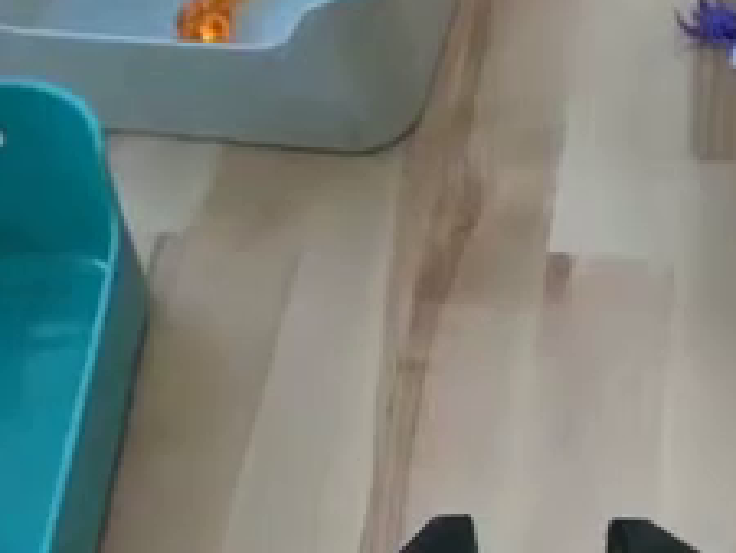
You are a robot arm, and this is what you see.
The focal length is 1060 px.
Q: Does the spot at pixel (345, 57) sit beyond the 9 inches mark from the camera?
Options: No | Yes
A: Yes
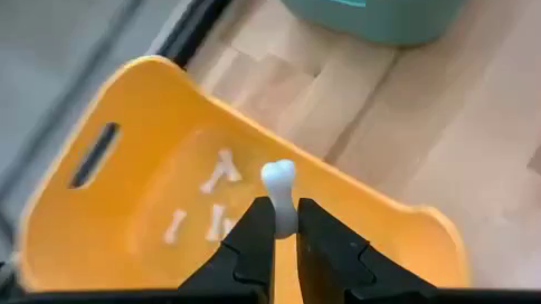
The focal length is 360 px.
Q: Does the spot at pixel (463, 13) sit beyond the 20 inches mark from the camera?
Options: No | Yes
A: No
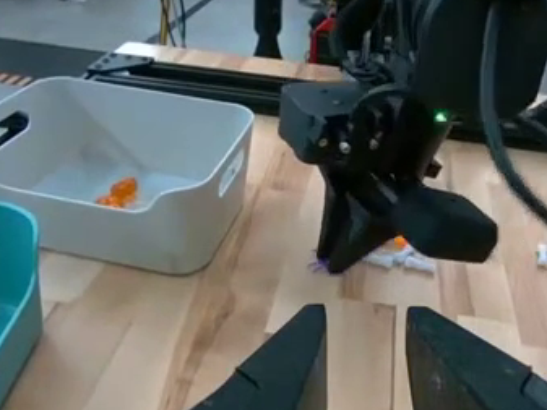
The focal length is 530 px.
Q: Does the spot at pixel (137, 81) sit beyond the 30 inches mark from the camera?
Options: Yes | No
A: No
